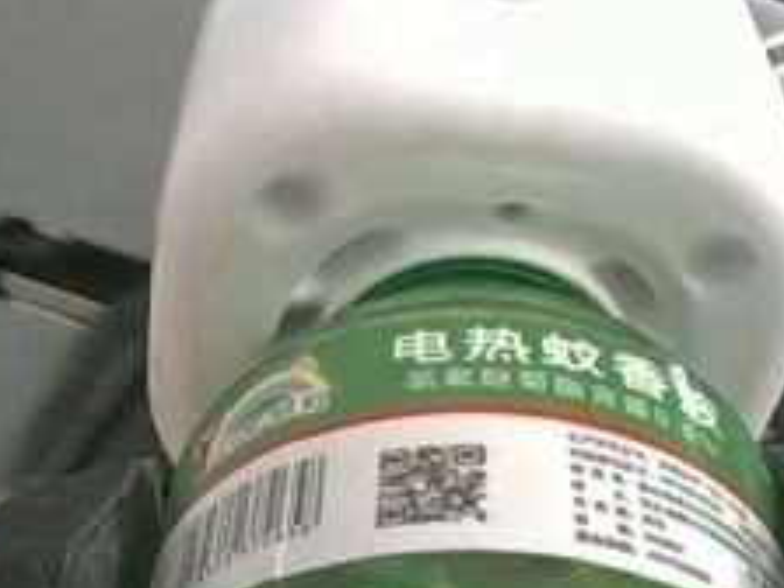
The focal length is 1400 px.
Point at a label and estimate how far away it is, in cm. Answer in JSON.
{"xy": [442, 421], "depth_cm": 7.8}
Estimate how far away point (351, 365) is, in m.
0.083
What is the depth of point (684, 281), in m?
0.106
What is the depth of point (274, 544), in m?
0.076
